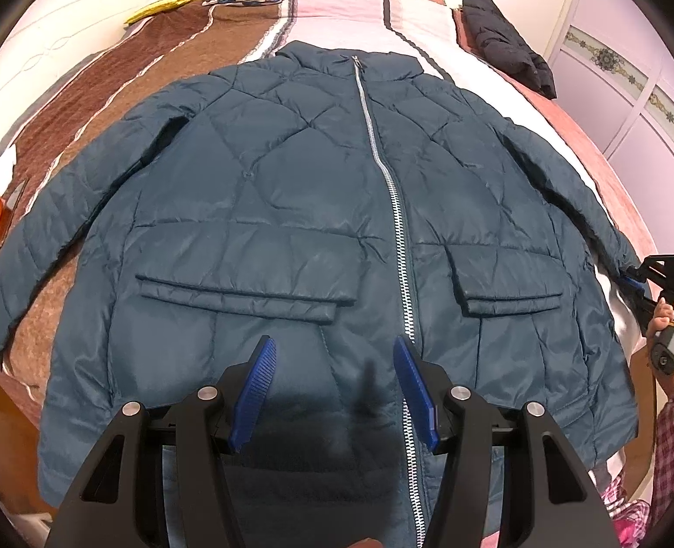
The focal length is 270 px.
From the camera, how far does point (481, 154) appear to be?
254 mm

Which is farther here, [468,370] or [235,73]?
[235,73]

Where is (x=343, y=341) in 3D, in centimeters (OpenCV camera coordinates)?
(0.4, 4.0, 15.5)

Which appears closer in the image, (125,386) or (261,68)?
(125,386)

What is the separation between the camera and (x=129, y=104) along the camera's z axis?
0.303 metres

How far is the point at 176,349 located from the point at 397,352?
122mm

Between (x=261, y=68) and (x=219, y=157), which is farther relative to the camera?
(x=261, y=68)

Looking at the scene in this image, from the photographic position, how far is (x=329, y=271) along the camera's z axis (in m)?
0.164

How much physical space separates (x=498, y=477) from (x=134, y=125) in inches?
18.57

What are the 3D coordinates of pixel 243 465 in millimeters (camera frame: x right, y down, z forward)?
(-52, 108, 117)

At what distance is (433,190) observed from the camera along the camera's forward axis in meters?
0.211

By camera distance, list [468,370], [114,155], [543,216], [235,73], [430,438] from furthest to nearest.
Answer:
1. [235,73]
2. [543,216]
3. [114,155]
4. [468,370]
5. [430,438]

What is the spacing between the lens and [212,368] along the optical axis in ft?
0.439

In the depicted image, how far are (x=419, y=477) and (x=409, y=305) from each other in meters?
0.116

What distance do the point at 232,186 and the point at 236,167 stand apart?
0.86 inches

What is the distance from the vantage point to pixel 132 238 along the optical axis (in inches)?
6.17

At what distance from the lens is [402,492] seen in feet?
0.402

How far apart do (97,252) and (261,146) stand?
0.561ft

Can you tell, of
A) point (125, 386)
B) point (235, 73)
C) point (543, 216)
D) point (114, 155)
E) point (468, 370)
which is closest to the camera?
point (125, 386)

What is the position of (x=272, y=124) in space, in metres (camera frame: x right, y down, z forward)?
(-0.063, -0.149, 0.232)

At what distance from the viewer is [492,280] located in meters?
0.174

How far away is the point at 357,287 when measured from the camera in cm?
16.5

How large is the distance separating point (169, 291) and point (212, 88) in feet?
0.937
